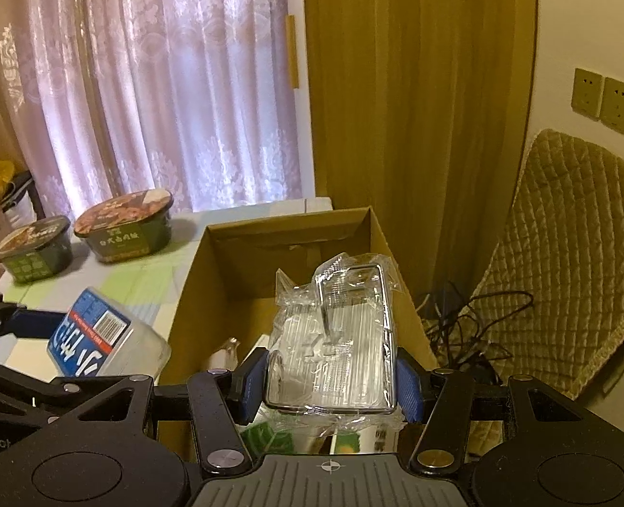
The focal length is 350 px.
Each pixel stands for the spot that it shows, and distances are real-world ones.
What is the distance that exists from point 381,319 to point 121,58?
1599 millimetres

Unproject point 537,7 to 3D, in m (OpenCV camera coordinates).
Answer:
(0.478, -0.547, 0.525)

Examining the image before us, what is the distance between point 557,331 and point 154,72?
1.63 metres

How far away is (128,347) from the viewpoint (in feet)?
0.49

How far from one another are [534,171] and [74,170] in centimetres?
177.6

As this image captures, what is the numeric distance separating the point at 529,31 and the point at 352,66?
1.362 ft

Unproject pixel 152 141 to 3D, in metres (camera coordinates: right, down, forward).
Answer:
(-0.721, -0.504, 1.444)

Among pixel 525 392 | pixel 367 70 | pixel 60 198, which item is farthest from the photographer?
pixel 60 198

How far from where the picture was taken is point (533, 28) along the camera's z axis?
555mm

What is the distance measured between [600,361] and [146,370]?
0.61 m

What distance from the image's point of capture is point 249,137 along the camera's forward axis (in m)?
1.49

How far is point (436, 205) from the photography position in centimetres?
80.1

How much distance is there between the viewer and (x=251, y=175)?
160.1 centimetres

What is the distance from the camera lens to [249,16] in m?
1.18

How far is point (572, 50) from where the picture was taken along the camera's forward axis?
47.5 cm

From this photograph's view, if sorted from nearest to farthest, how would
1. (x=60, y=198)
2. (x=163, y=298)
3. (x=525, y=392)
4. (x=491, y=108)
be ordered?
(x=525, y=392), (x=163, y=298), (x=491, y=108), (x=60, y=198)

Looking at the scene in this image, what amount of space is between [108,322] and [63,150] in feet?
5.48

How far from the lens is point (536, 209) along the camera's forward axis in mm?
625

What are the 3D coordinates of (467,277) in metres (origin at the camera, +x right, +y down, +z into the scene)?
(0.441, 0.067, 0.948)

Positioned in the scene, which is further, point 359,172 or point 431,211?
point 431,211

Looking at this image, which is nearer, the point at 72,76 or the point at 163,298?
the point at 163,298

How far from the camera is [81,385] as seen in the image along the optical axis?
119mm

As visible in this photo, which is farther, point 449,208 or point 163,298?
point 449,208
